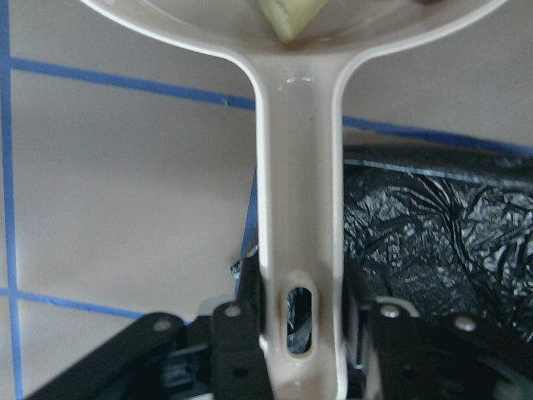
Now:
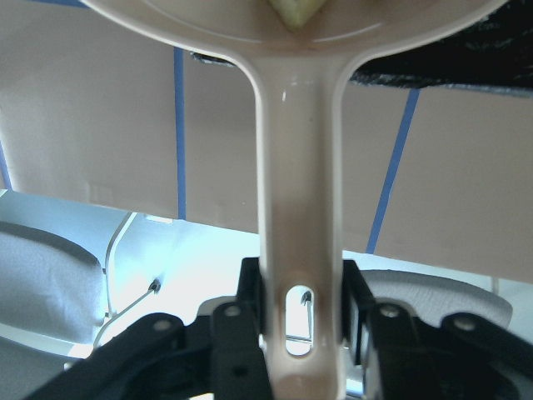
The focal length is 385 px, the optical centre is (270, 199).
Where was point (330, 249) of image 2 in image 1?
moved
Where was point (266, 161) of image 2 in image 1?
moved
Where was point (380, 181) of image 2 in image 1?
out of view
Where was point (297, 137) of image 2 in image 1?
moved
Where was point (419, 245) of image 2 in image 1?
out of view
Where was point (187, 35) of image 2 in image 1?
moved
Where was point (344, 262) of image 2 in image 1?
on the gripper
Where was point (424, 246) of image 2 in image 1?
out of view
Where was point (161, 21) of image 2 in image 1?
moved
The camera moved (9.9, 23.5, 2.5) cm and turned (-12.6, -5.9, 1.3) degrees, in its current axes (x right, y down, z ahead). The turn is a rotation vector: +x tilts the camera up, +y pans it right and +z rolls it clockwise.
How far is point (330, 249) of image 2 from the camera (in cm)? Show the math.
In image 1: it moved, so can't triangulate
Depth ≈ 13.8 cm
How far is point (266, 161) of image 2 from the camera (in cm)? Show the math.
In image 1: it moved, so can't triangulate
Depth ≈ 13.7 cm
